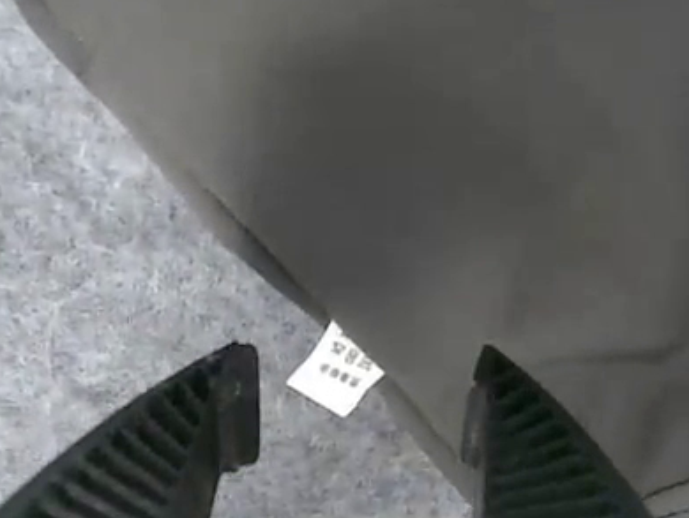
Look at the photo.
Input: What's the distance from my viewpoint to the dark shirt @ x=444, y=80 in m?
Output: 0.126
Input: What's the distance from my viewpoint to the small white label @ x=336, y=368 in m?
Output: 0.140
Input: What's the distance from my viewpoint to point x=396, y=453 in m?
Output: 0.220
